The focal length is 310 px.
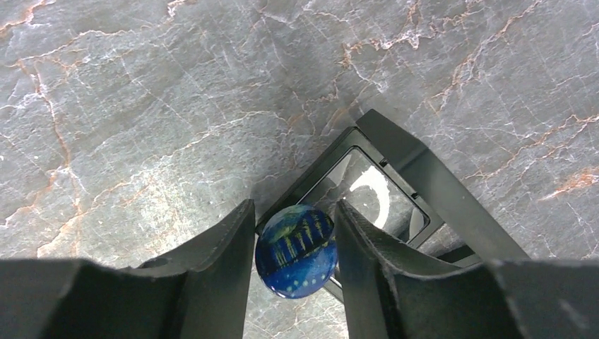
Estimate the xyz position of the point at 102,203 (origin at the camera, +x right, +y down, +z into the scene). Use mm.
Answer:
(-96, 16, 149)

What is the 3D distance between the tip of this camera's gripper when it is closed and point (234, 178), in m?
0.032

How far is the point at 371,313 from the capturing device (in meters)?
0.077

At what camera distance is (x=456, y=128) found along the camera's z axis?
0.503ft

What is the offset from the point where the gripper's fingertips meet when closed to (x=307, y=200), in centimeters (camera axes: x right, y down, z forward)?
(0.6, -0.2, 0.4)

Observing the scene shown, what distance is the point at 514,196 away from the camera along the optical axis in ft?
0.539

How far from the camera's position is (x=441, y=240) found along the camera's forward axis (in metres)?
0.166

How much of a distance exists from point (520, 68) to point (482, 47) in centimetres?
2.3

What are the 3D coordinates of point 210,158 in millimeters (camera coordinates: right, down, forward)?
(-42, -6, 148)

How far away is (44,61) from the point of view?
13.3cm

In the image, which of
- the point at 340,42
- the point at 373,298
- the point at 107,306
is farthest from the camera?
the point at 340,42

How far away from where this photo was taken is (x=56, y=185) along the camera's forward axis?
0.476ft

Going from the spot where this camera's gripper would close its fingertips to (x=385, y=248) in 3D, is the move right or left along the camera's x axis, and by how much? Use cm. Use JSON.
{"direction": "right", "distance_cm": 2.6}

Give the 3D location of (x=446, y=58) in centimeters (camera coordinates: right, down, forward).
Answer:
(7.1, -5.4, 14.6)

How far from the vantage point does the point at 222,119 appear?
144mm

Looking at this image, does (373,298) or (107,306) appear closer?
(107,306)

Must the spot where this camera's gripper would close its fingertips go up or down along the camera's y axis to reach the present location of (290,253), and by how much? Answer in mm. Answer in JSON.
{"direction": "down", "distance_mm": 18}

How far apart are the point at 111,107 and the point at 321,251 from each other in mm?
115

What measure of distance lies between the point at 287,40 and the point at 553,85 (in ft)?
0.444

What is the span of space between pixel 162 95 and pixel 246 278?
0.295ft

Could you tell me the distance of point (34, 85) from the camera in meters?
0.135

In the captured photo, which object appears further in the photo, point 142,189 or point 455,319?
point 142,189

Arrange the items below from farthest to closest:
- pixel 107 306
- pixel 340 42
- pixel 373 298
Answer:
pixel 340 42 > pixel 373 298 > pixel 107 306

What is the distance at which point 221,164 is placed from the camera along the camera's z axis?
14.9cm

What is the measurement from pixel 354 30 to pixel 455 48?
50 millimetres
